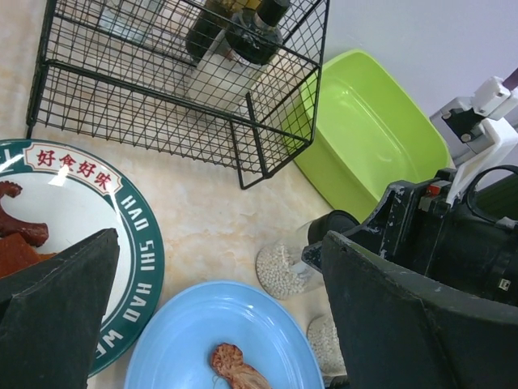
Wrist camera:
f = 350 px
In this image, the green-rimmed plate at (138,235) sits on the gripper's left.
